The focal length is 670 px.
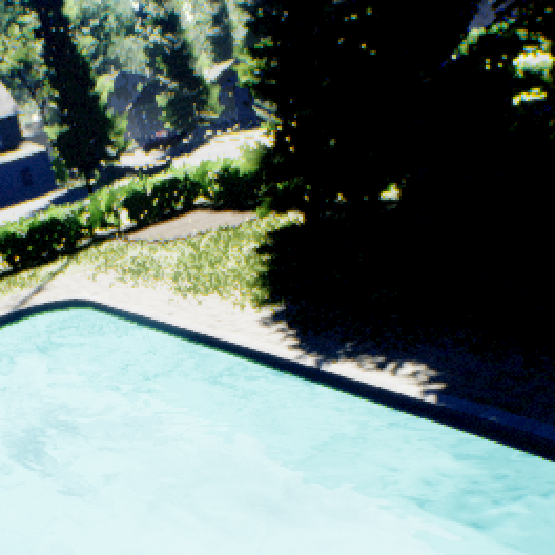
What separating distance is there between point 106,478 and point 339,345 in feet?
20.8

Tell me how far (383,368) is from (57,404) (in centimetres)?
1276

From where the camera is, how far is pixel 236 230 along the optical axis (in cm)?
2674

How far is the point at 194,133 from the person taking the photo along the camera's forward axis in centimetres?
7734

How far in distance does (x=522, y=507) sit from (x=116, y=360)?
1429cm

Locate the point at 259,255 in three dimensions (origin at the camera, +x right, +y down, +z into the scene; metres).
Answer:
(-0.69, -0.57, 22.25)

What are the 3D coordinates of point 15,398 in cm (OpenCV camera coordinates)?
(-917, 413, 2223)

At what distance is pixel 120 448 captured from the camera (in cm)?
1664

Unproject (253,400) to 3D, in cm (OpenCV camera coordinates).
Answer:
(-57, 280, 1522)

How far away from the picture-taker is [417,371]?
1210cm

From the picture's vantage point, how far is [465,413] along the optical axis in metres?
10.4

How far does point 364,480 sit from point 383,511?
1.07m

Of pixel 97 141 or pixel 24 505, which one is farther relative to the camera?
pixel 97 141

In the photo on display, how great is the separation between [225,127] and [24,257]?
1786 inches

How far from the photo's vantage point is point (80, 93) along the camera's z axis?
5675 centimetres

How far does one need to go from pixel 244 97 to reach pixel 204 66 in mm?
6146

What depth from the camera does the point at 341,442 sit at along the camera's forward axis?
13065 millimetres

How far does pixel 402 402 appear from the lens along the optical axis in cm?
1142

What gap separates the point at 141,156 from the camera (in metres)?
75.3

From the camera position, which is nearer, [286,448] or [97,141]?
[286,448]
